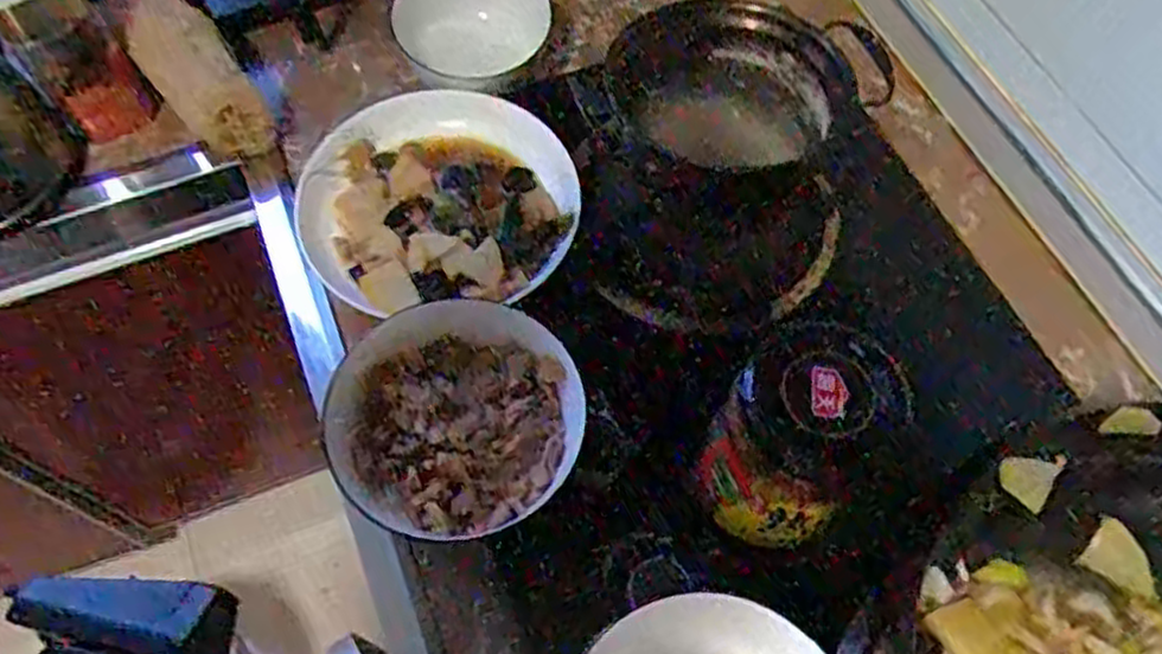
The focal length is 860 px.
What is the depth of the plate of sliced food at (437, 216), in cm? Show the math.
Edge pixels: (294, 202), (581, 202)
True size ≈ 21.7 cm
Apparent size = 581 - 294 = 287 px
Depth = focal length × true size / apparent size = 860 × 21.7 / 287 = 65.0 cm
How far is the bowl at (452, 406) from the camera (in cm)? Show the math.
Edge pixels: (320, 419), (586, 419)
True size ≈ 16.3 cm
Apparent size = 586 - 320 = 266 px
Depth = focal length × true size / apparent size = 860 × 16.3 / 266 = 52.7 cm
